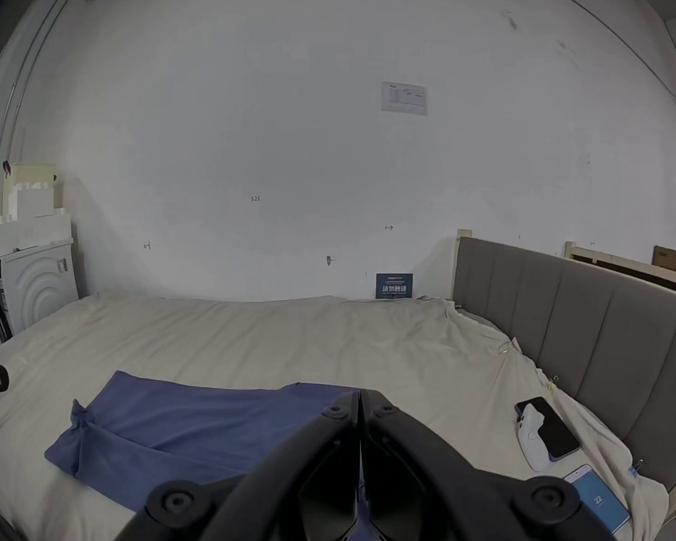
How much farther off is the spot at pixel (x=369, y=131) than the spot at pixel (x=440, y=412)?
64.0 centimeters.
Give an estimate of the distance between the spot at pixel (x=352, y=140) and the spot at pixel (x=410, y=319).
81.3 centimeters.
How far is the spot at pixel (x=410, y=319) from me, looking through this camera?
89.2 centimeters.
